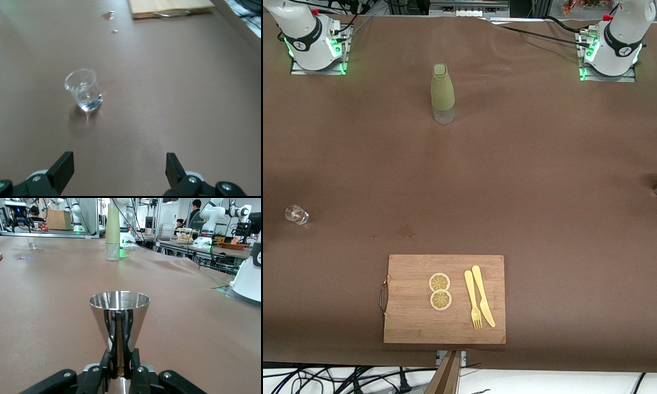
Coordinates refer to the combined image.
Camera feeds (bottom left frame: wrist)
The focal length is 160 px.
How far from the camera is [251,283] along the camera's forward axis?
41.6cm

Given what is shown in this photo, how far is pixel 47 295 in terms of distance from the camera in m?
0.39

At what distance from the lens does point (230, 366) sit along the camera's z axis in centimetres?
22.0

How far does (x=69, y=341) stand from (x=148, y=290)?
27.7 centimetres

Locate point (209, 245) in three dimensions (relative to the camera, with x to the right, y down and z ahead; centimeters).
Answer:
(75.2, -50.7, 151.4)

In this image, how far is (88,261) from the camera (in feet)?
2.47

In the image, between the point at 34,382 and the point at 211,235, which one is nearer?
the point at 34,382

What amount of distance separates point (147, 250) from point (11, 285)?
3.039 feet

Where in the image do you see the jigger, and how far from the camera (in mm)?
(119, 316), 104 mm

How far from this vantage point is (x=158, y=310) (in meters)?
0.36

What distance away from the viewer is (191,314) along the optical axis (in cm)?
34.8

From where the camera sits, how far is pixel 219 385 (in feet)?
0.62

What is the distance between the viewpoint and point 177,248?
5.737 ft

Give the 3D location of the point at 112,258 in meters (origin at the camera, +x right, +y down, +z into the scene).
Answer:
(-0.096, -0.195, 0.790)

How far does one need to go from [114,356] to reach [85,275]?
47.3 cm

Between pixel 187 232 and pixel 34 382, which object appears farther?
pixel 187 232

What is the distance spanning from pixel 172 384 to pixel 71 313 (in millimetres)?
266
